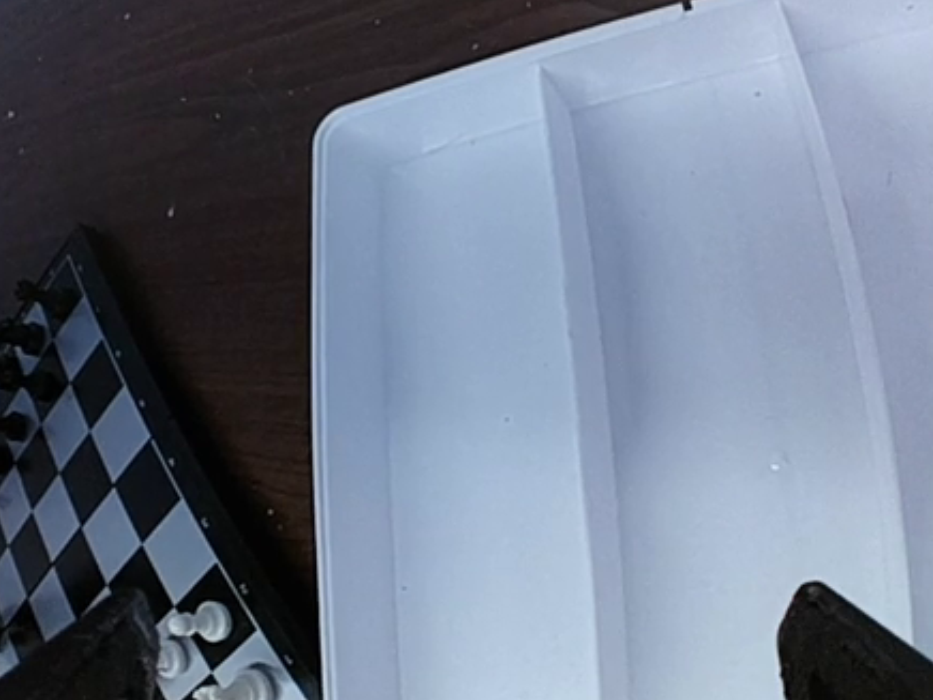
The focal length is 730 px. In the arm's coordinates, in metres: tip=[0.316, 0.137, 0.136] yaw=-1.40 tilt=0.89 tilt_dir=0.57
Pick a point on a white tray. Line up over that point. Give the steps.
White tray: at (728, 300)
Where the gripper would land: (655, 577)
Gap right in the picture: about 0.030 m
Gap up in the picture: about 0.080 m
Picture right, in the arm's axes = (cos(yaw), sin(yaw)) = (cos(-1.40), sin(-1.40)) = (0.170, -0.985)
Picture up, in the arm's axes = (-sin(yaw), cos(yaw)) = (0.985, 0.170)
Move = gap right * picture right + gap up * picture up = 0.030 * (0.170, -0.985) + 0.080 * (0.985, 0.170) = (0.084, -0.016) m
Goal = tip + move = (0.316, 0.137) + (0.084, -0.016) = (0.400, 0.121) m
Length of the move = sqrt(0.084^2 + (-0.016)^2) = 0.086 m
Lined up to begin with (within 0.02 m)? 0.086 >= 0.02, so no
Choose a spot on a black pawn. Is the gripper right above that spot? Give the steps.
Black pawn: at (9, 332)
Where the gripper would land: (655, 577)
Gap right in the picture: about -0.307 m
Gap up in the picture: about 0.106 m
Picture right, in the arm's axes = (cos(yaw), sin(yaw)) = (cos(-1.40), sin(-1.40)) = (0.170, -0.985)
Picture up, in the arm's axes = (-sin(yaw), cos(yaw)) = (0.985, 0.170)
Move = gap right * picture right + gap up * picture up = -0.307 * (0.170, -0.985) + 0.106 * (0.985, 0.170) = (0.052, 0.320) m
Goal = tip + move = (0.316, 0.137) + (0.052, 0.320) = (0.368, 0.457) m
Length of the move = sqrt(0.052^2 + 0.320^2) = 0.324 m
Lined up (within 0.02 m)? 0.324 >= 0.02, so no
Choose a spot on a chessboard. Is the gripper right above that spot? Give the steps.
Chessboard: at (99, 504)
Where the gripper would land: (655, 577)
Gap right in the picture: about -0.235 m
Gap up in the picture: about 0.022 m
Picture right, in the arm's axes = (cos(yaw), sin(yaw)) = (cos(-1.40), sin(-1.40)) = (0.170, -0.985)
Picture up, in the arm's axes = (-sin(yaw), cos(yaw)) = (0.985, 0.170)
Move = gap right * picture right + gap up * picture up = -0.235 * (0.170, -0.985) + 0.022 * (0.985, 0.170) = (-0.018, 0.235) m
Goal = tip + move = (0.316, 0.137) + (-0.018, 0.235) = (0.298, 0.372) m
Length of the move = sqrt((-0.018)^2 + 0.235^2) = 0.236 m
Lined up (within 0.02 m)? 0.236 >= 0.02, so no
